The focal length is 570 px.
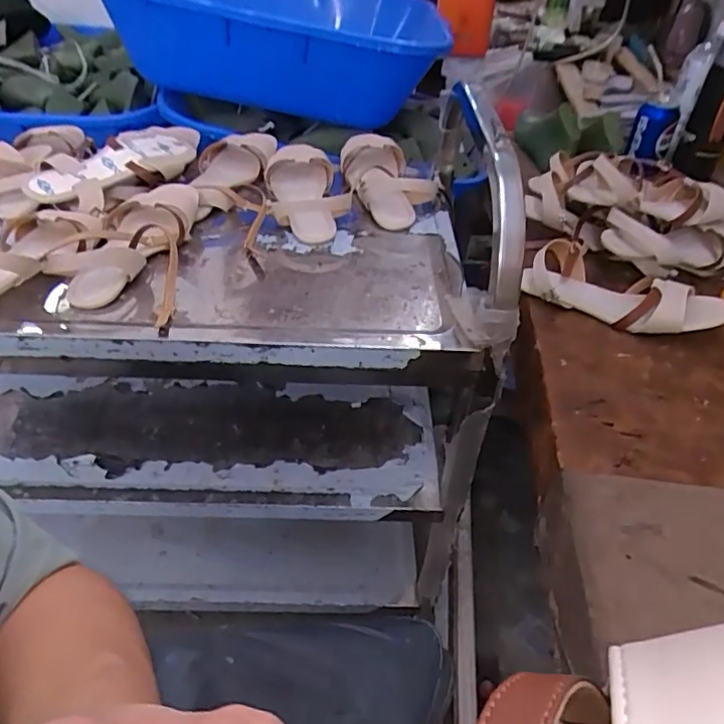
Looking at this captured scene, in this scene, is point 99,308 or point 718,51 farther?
point 718,51

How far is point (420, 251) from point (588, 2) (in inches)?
70.49

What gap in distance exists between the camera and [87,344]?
1.803 ft

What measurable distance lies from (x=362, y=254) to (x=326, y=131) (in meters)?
0.445

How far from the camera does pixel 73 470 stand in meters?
0.764

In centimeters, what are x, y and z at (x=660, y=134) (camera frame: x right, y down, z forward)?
(51.8, -39.6, 98.5)

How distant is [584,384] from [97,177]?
641 mm

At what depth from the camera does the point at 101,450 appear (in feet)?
2.592

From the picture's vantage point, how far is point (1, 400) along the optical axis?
86.2 centimetres

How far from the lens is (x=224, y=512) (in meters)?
0.735

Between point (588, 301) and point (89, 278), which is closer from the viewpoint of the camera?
point (89, 278)

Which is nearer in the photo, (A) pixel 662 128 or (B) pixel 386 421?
(B) pixel 386 421

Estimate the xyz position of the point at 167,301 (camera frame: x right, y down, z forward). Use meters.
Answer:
(-0.202, -0.063, 0.588)

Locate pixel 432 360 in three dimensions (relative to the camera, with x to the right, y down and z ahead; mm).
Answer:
(71, -2, 569)

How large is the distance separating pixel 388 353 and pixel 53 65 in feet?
3.622

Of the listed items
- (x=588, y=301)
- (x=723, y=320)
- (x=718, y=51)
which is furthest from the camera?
(x=718, y=51)

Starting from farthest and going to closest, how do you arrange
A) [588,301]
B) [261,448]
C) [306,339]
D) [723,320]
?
[261,448]
[588,301]
[723,320]
[306,339]

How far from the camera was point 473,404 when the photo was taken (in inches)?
25.00

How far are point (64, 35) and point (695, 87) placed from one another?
4.507ft

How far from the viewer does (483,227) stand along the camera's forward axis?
81.15 inches

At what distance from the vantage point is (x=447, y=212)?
77.7 cm

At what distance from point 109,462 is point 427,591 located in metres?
0.507

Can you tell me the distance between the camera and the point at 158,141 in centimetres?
79.4
